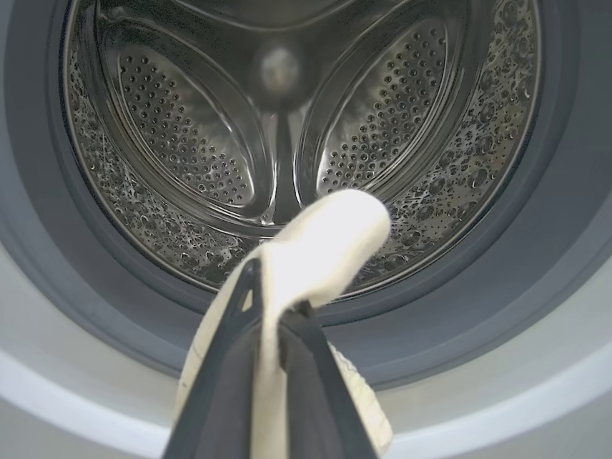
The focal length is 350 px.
- the spot at [349, 336] camera range: 10.1 inches
- straight-line distance the spot at [56, 220] to the spot at [38, 377]: 5.0 inches
- sensor-to-spot at [527, 332] distance: 9.1 inches
- the spot at [38, 377] depth: 8.7 inches
- relative depth the spot at [101, 390] wrt the spot at [56, 220]: 2.6 inches
- the spot at [72, 287] depth: 7.1 inches
- range the spot at [527, 332] to the spot at [101, 390]: 11.1 inches
- estimated depth of the spot at [495, 264]: 8.9 inches
